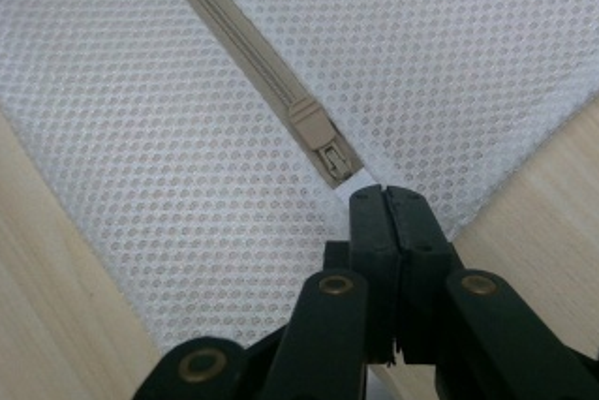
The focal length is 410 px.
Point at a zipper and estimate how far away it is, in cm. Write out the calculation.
Position in the image: (297, 107)
Edge pixels: (250, 80), (279, 57)
Apparent span = √((279 - 250)² + (80 - 57)²) = 37 px
Physical span ≈ 1.3 cm
Distance = focal length · physical span / apparent span = 410 · 1.3 / 37 = 14.4 cm
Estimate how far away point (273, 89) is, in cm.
13.9
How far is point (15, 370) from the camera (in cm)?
13.0
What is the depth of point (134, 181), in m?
0.134
